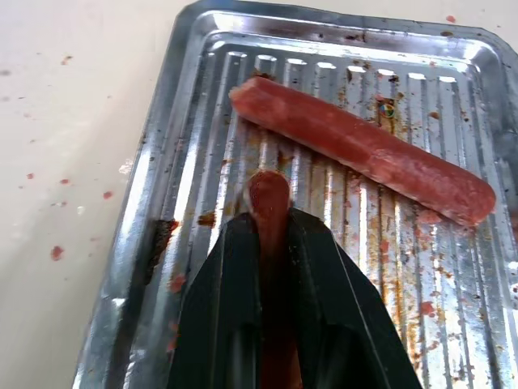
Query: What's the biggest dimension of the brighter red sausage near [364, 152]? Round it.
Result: 10 centimetres end to end.
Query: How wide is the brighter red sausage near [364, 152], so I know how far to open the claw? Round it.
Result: roughly 2 centimetres
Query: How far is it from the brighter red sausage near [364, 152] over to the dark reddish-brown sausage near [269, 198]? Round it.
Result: About 4 centimetres.
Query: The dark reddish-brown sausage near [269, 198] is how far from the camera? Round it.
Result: Roughly 10 centimetres from the viewpoint.
